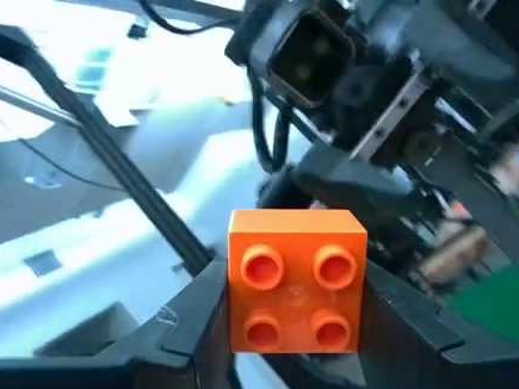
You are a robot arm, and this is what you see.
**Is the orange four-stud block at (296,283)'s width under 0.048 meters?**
yes

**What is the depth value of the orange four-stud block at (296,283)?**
about 92 millimeters

